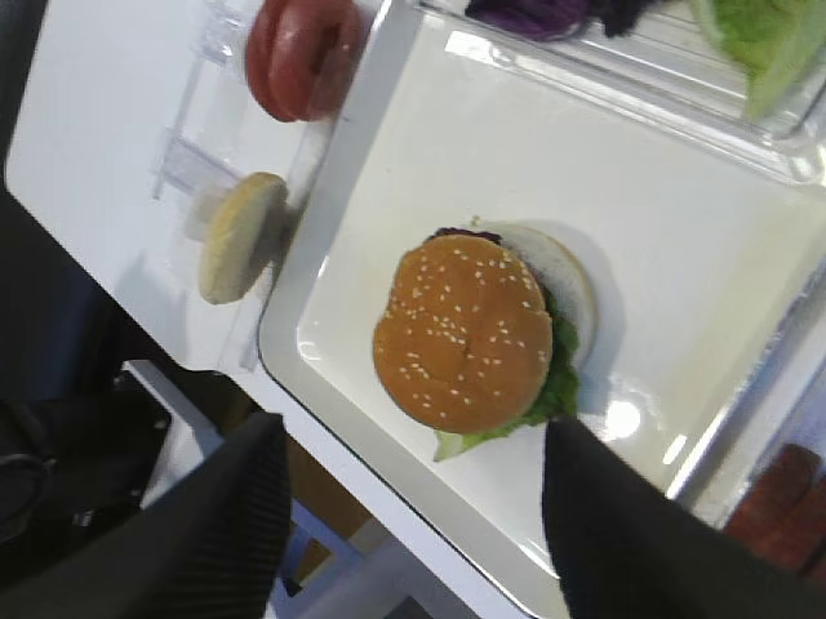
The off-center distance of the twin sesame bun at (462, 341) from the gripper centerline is 0.020 metres right.
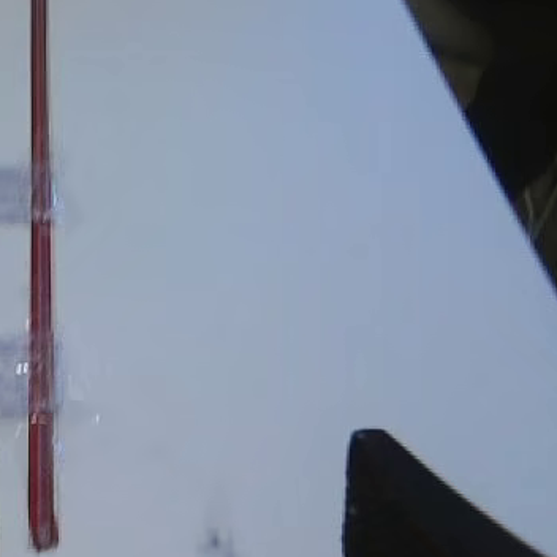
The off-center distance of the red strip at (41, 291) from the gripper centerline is 0.061 metres left.
